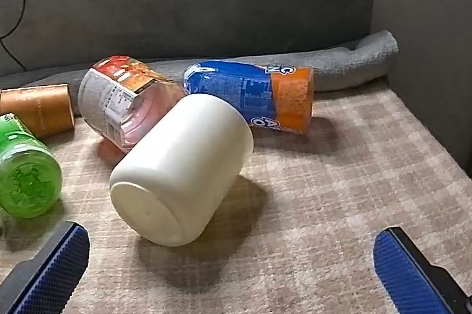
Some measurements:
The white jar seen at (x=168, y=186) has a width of 67 mm.
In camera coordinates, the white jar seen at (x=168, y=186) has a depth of 196 mm.
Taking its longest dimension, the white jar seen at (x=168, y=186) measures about 112 mm.
